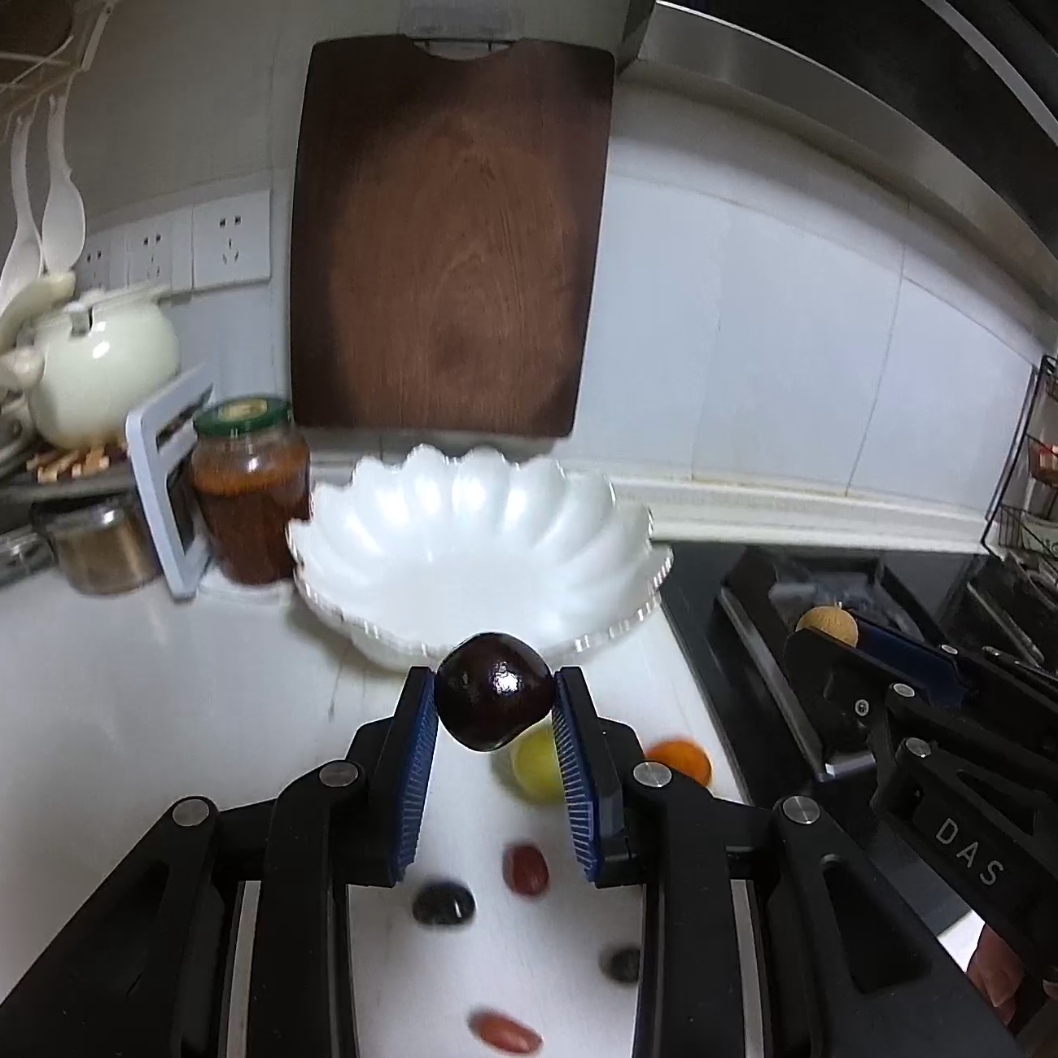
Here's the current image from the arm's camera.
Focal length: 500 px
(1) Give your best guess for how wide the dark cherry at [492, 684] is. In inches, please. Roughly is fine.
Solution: approx. 1 inch
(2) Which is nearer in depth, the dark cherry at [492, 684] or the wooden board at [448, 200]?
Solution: the dark cherry
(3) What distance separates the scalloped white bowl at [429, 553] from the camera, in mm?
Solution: approx. 441 millimeters
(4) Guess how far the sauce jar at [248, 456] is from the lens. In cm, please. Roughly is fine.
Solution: approx. 34 centimeters
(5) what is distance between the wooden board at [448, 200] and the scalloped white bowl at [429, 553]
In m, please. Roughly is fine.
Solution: approx. 0.31 meters
